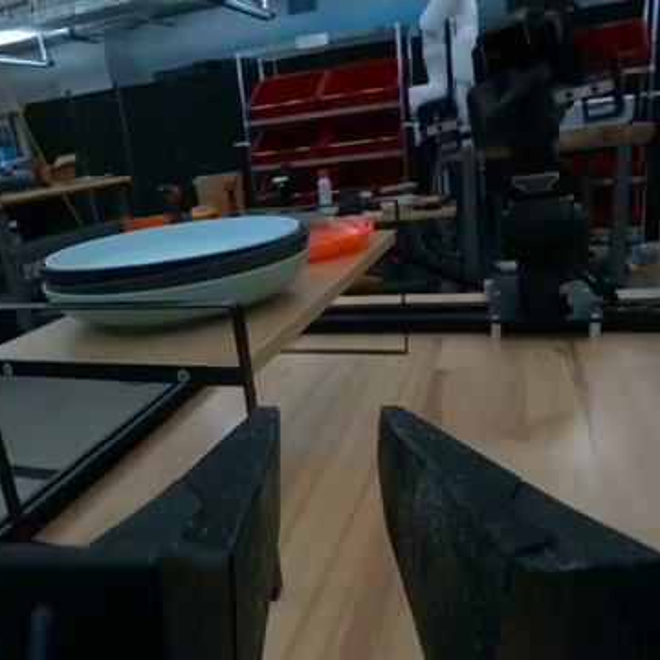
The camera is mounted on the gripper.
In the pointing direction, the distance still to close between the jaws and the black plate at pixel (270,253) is 27.3 cm.
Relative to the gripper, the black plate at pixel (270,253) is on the left.
